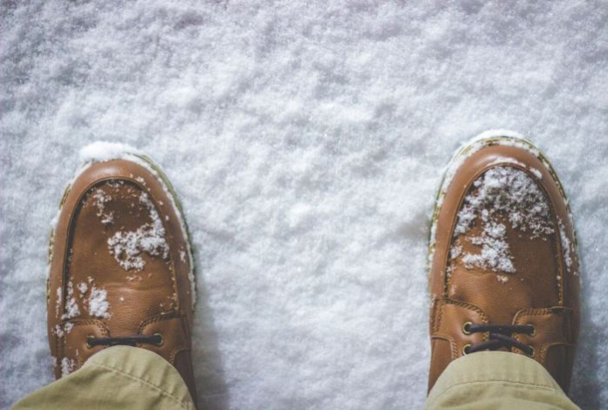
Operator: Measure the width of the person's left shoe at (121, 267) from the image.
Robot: 10.5 centimetres
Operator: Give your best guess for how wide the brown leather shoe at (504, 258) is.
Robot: 10.7 centimetres
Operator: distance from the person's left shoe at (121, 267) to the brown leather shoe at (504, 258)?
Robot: 28.3 centimetres
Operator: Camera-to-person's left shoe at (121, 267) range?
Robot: 49.8 centimetres
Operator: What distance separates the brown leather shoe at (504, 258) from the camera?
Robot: 49.0 centimetres
